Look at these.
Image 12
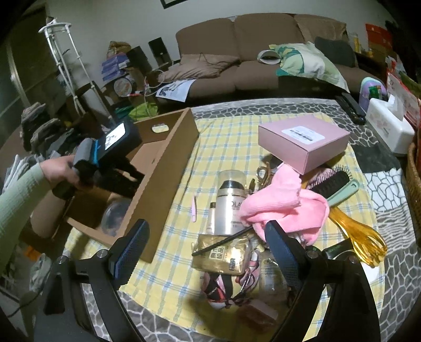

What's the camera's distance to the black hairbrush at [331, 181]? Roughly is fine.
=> roughly 221 millimeters
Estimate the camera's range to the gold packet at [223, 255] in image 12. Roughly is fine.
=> roughly 190 millimeters
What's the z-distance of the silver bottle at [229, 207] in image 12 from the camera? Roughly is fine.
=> roughly 224 millimeters
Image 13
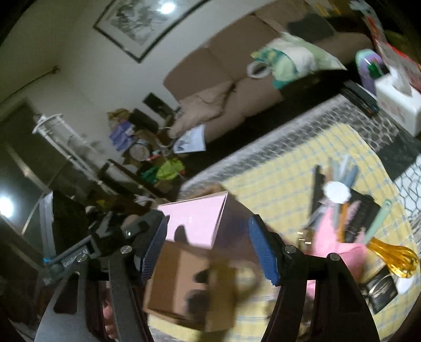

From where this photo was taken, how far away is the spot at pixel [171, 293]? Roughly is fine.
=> roughly 379 millimeters
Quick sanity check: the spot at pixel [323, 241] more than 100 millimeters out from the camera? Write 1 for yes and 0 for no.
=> 1
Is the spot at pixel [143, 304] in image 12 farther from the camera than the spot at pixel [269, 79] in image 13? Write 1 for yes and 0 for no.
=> 0
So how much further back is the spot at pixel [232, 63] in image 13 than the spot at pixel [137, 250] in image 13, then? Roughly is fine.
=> roughly 1109 millimeters
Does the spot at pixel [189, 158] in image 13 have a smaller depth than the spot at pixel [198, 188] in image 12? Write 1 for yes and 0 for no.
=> 0
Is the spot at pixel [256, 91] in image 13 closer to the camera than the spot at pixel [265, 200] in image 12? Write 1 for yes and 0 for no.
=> 0
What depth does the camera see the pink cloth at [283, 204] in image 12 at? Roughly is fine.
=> roughly 157 millimeters
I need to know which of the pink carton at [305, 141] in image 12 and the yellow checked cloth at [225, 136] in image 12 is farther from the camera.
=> the yellow checked cloth
